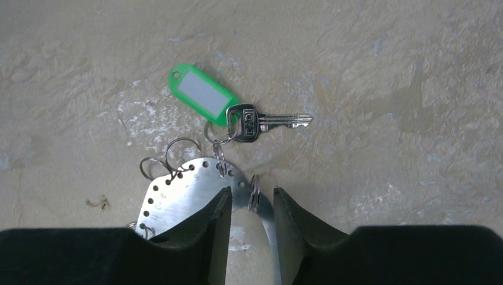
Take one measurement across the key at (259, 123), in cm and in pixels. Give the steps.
Real size ≈ 5.3 cm
Edge pixels: (227, 123), (309, 123)
Size in the image = 309 - 227 = 82 px
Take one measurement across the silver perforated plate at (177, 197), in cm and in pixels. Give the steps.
Real size ≈ 7.5 cm
Edge pixels: (140, 209), (242, 175)
Size in the image = sqrt((242 - 140)^2 + (209 - 175)^2) = 108 px
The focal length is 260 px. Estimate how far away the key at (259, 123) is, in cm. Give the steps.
Depth = focal length * real size / size in the image = 260 * 5.3 / 82 = 16.8 cm
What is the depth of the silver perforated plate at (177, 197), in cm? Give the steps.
Depth = focal length * real size / size in the image = 260 * 7.5 / 108 = 18.1 cm
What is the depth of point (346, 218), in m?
0.165
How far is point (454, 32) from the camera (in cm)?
15.4
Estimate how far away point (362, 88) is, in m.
0.161
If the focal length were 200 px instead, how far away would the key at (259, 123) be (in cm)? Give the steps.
Depth = focal length * real size / size in the image = 200 * 5.3 / 82 = 12.9 cm
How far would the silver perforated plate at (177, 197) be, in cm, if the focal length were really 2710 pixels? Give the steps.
Depth = focal length * real size / size in the image = 2710 * 7.5 / 108 = 188.2 cm
